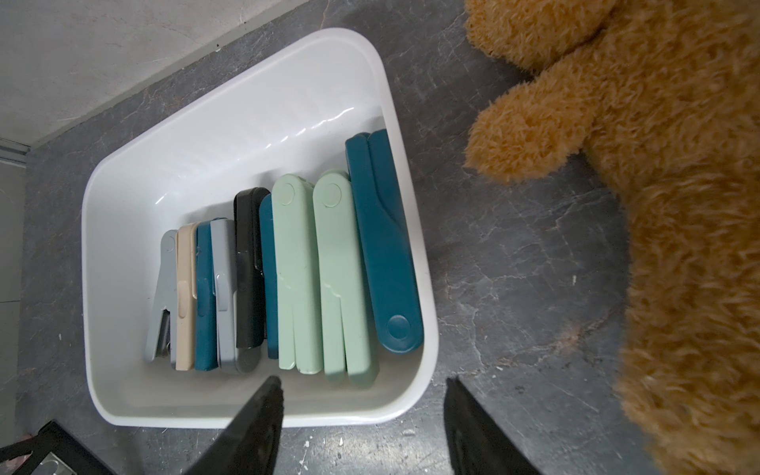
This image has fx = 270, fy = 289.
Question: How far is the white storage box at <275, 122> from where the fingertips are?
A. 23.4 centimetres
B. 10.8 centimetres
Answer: A

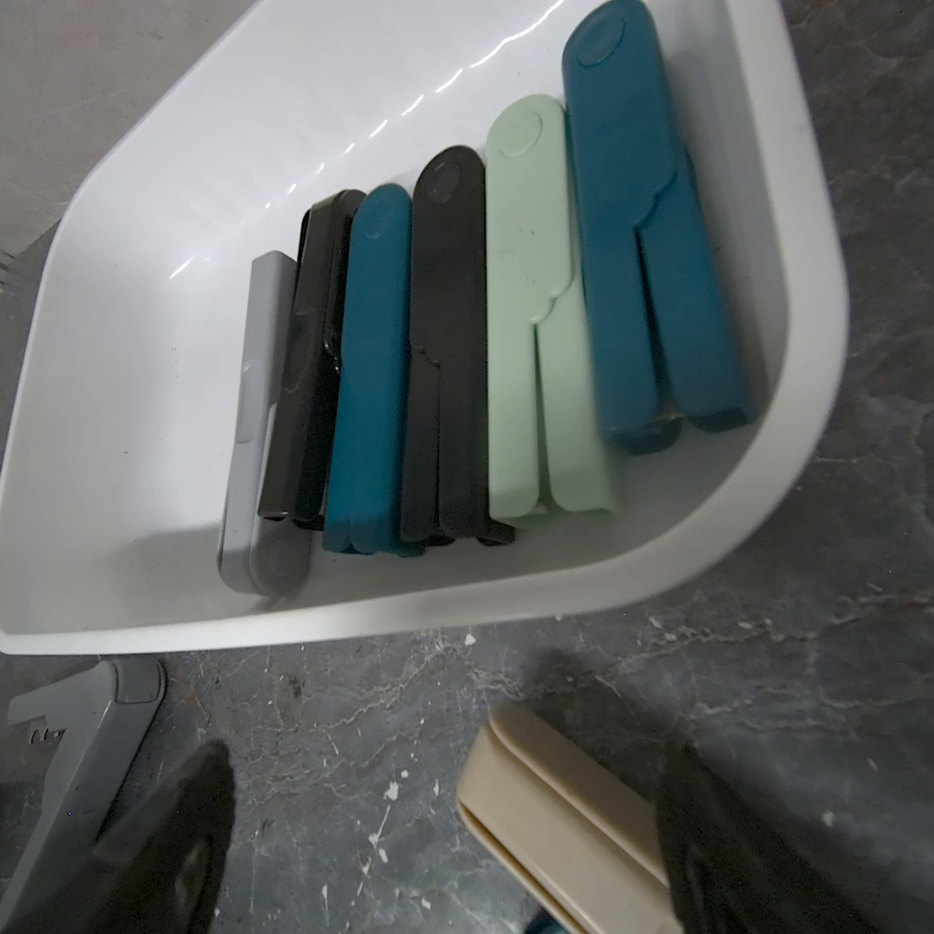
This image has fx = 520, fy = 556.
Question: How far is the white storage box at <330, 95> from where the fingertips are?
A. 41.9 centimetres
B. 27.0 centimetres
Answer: B

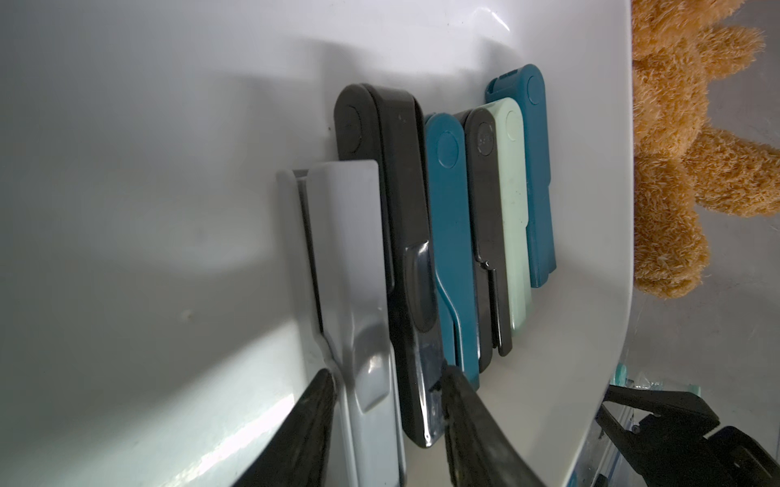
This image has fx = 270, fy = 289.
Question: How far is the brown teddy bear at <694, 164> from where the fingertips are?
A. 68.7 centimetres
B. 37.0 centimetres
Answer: B

